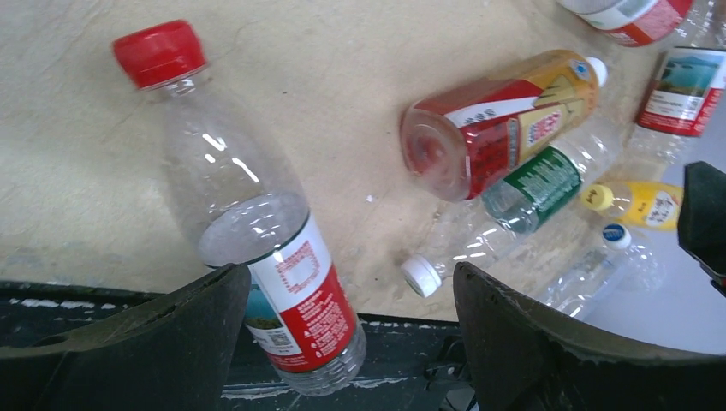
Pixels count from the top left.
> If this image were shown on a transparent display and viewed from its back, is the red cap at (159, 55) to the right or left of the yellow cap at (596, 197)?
Right.
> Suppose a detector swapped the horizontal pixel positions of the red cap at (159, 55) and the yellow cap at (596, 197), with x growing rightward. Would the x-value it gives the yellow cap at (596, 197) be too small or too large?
Too small.
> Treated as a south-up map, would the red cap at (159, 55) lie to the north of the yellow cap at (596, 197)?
No.
